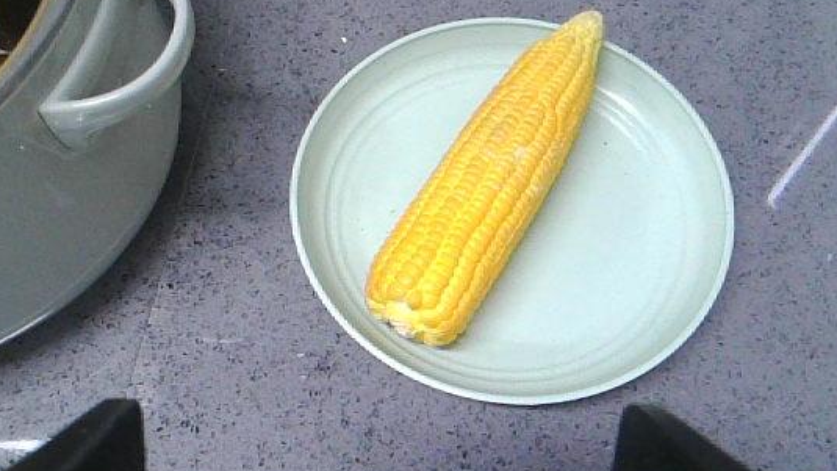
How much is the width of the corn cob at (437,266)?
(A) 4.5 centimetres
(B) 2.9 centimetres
(A) 4.5 centimetres
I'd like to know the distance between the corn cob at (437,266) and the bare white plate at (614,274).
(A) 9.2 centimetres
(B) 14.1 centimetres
(A) 9.2 centimetres
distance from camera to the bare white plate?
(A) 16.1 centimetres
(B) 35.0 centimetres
(B) 35.0 centimetres
